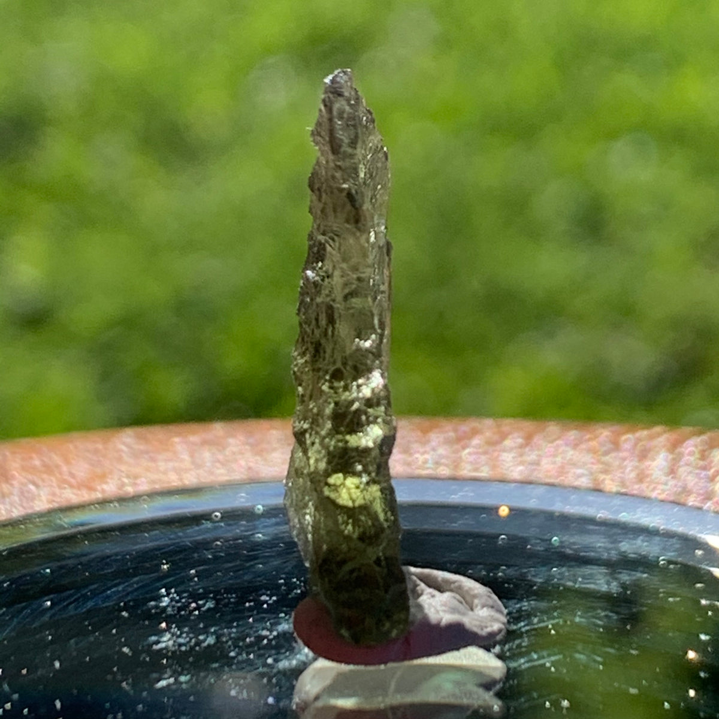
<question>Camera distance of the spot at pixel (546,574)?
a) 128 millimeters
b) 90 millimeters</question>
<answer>b</answer>
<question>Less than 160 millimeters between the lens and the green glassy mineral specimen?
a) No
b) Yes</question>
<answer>b</answer>
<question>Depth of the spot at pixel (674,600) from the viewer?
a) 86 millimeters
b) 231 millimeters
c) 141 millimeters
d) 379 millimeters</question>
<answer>a</answer>
